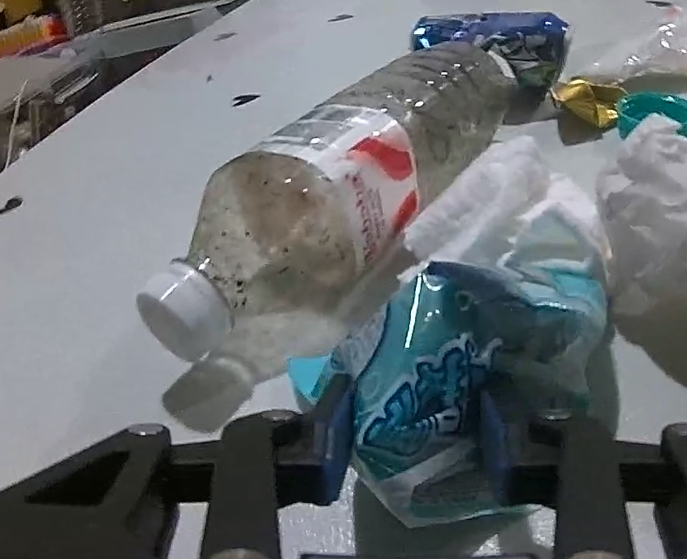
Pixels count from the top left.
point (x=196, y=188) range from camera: 369 mm.
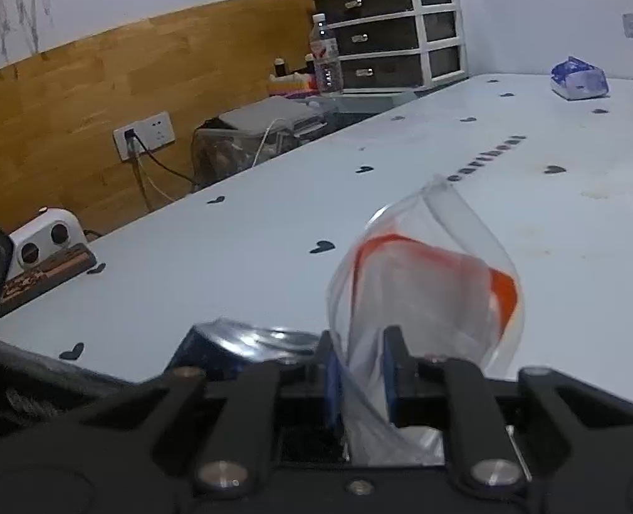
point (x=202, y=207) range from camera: 639 mm.
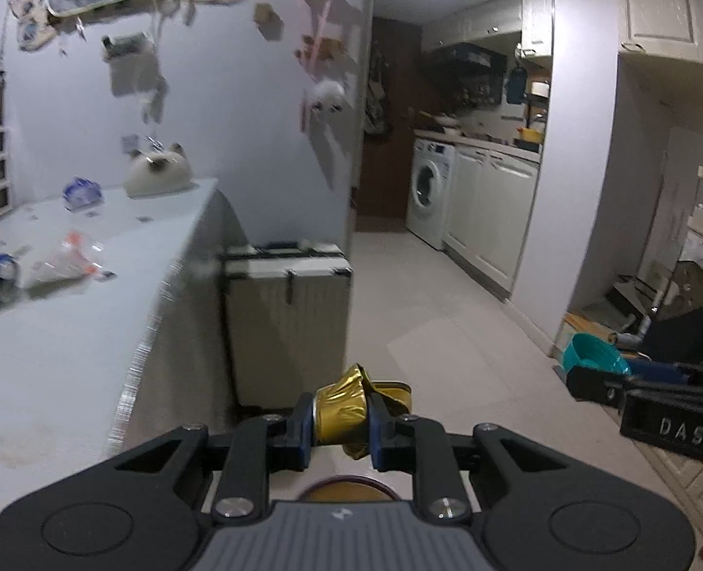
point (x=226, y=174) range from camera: 980 mm.
